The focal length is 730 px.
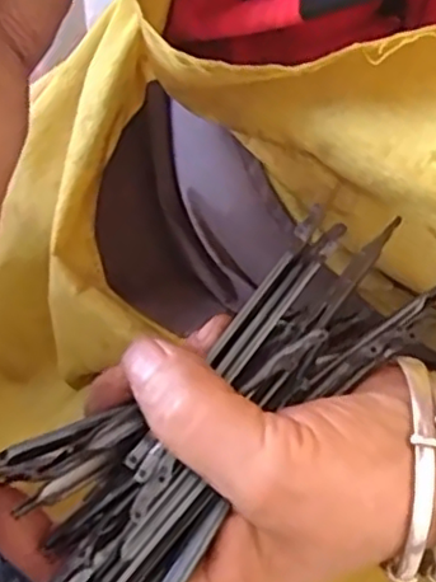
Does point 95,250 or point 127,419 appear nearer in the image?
point 127,419

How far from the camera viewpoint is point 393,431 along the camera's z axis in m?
0.201

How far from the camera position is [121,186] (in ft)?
1.299

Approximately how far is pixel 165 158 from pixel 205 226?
0.050 metres

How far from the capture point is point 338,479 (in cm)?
19.2

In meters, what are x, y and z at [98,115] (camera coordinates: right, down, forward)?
(-0.063, -0.093, 0.384)

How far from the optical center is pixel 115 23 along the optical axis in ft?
1.401

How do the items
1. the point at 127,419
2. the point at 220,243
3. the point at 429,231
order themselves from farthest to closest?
1. the point at 220,243
2. the point at 429,231
3. the point at 127,419

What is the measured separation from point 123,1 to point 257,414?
0.322 m

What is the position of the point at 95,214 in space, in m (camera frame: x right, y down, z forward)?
(-0.063, -0.040, 0.386)

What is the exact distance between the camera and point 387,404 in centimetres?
20.8

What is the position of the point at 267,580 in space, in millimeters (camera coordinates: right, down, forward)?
(14, 78, 206)

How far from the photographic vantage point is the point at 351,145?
0.262 metres

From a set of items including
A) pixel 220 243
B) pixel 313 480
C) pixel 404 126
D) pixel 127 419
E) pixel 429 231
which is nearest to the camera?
pixel 313 480

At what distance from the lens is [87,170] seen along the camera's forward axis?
381 millimetres

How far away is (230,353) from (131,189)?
19.9 cm

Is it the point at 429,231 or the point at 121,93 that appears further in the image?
the point at 121,93

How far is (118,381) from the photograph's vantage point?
8.97 inches

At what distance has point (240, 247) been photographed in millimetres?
361

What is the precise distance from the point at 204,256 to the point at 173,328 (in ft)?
0.142

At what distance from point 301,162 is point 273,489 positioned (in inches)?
6.59

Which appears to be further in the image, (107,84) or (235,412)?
(107,84)
